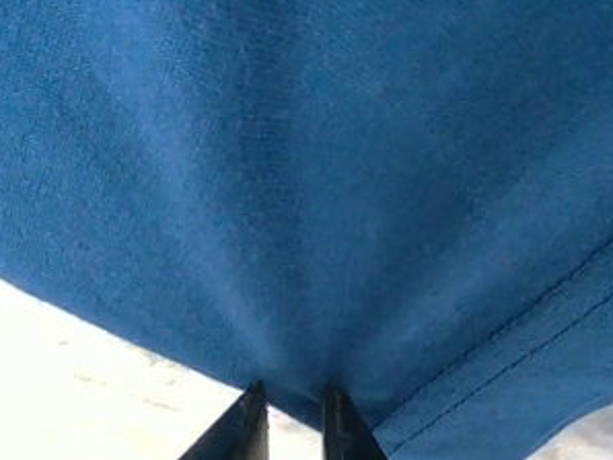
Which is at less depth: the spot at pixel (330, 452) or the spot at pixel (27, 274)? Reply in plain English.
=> The spot at pixel (330, 452) is closer.
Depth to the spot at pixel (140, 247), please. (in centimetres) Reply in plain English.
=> Roughly 12.3 centimetres.
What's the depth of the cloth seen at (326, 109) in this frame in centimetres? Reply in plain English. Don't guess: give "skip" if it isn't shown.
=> Maybe 9.8 centimetres.
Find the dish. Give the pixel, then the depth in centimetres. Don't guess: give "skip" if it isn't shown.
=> skip
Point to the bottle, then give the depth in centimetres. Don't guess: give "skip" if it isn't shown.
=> skip
